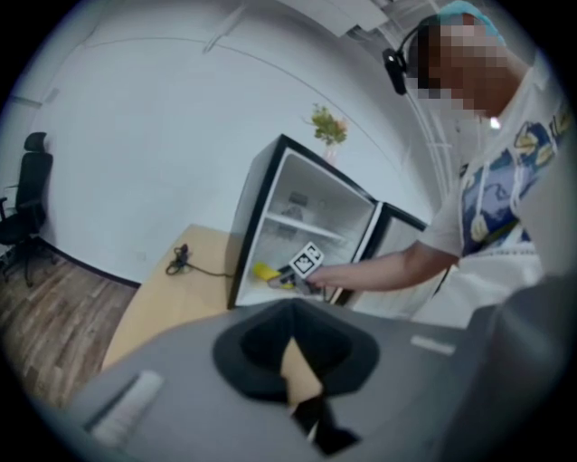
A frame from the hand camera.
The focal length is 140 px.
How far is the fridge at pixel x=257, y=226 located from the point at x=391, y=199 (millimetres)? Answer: ~2604 mm.
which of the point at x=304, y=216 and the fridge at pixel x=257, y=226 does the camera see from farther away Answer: The point at x=304, y=216.
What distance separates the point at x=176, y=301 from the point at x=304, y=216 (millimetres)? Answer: ~606 mm.
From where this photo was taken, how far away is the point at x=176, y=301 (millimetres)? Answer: ~341 mm.
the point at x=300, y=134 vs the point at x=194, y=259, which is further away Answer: The point at x=300, y=134.
